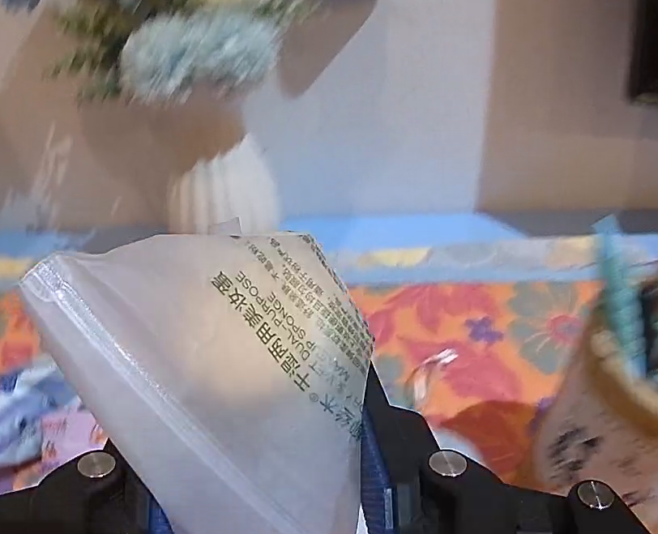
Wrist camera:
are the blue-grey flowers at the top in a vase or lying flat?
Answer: standing in a vase
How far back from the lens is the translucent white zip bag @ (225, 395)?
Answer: Roughly 8.3cm.
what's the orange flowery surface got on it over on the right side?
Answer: A tan container with dark markings is sitting on it.
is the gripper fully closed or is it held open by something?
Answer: It's held partly open by the item between its jaws.
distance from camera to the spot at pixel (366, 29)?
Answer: Approximately 39.5cm.
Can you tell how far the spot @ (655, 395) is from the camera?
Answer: 15.1cm from the camera.
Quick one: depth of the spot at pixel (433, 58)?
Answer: Looks like 41.3cm.
